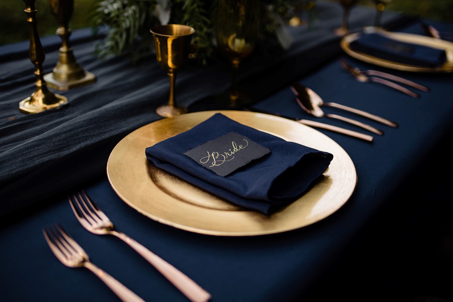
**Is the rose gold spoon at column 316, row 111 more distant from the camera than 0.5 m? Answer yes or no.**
Yes.

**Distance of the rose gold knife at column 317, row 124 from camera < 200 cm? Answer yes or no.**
Yes.

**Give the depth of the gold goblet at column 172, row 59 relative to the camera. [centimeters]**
Estimated at 88.4 cm.

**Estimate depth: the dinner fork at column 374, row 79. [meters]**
Somewhere near 1.114 m.

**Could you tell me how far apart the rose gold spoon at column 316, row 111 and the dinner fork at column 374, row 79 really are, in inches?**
Just about 8.7 in.

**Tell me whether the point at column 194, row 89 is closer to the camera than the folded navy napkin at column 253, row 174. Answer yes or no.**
No.

